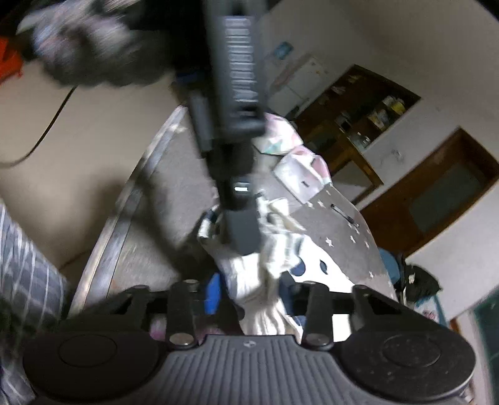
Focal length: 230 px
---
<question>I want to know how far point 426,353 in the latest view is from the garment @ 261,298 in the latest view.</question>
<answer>9.9 centimetres.</answer>
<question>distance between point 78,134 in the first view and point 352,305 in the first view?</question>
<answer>137.7 centimetres.</answer>
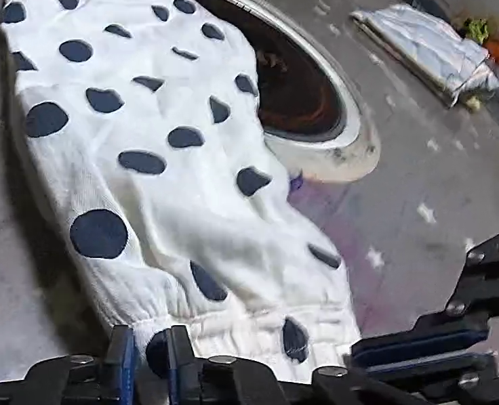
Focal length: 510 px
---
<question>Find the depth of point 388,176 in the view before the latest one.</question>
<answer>248.6 centimetres.</answer>
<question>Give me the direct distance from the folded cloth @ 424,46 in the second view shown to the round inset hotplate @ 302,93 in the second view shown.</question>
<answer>35.9 centimetres.</answer>
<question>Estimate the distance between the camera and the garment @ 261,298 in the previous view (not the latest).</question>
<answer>12.8 centimetres.</answer>
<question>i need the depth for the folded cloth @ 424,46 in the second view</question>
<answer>70.2 centimetres.</answer>
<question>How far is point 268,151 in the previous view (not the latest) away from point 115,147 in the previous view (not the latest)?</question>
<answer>105.5 centimetres.</answer>
